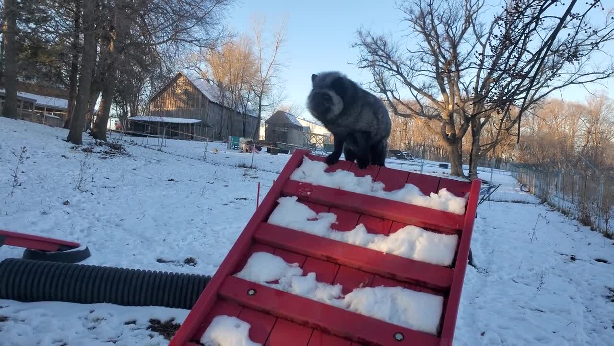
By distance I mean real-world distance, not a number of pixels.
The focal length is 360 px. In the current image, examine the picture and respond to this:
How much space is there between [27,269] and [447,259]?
176 inches

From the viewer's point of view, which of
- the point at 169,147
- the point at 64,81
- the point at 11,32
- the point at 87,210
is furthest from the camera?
the point at 169,147

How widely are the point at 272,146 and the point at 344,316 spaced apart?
3409 cm

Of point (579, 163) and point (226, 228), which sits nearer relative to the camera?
point (226, 228)

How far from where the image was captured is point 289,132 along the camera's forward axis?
2231 inches

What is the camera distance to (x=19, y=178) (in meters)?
9.64

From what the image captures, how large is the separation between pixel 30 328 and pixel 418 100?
27.6 metres

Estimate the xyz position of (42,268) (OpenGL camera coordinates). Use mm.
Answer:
(-3006, -1089, -4133)

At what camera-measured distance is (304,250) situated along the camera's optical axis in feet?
9.31

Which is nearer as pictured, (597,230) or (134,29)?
(597,230)

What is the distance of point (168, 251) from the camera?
640 cm

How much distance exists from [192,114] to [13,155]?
125 ft

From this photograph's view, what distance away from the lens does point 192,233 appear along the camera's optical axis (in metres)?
7.53

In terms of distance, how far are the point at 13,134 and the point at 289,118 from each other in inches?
1806

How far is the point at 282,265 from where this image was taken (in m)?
2.79

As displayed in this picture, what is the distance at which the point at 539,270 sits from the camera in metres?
7.39

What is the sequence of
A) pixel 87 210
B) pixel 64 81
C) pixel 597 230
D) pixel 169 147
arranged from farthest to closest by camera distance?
1. pixel 169 147
2. pixel 64 81
3. pixel 597 230
4. pixel 87 210

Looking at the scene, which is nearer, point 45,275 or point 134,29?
point 45,275

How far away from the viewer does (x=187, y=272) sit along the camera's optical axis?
5516mm

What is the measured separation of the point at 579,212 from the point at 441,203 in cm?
1266

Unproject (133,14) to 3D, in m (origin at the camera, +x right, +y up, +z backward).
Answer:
(-7.16, 6.54, -14.98)

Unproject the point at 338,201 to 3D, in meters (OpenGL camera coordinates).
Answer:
(0.28, -0.25, -3.22)

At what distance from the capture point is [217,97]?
168 ft
